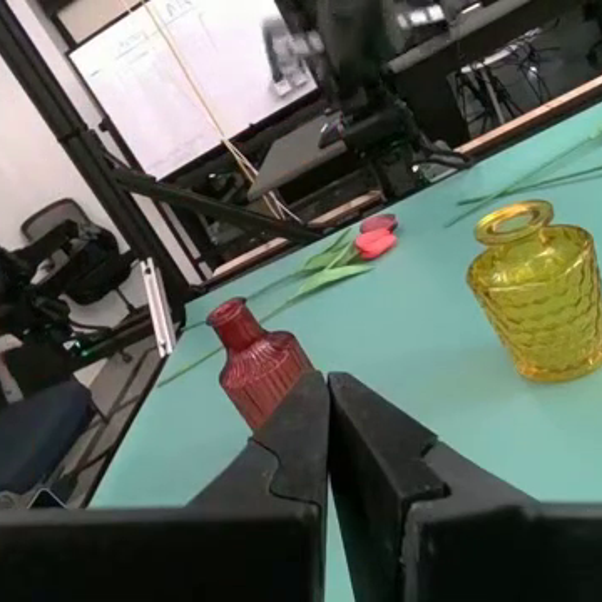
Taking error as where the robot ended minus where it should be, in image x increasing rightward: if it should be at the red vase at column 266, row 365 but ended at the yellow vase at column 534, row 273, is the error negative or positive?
positive
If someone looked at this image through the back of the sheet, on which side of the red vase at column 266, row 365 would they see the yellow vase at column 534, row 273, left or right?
left
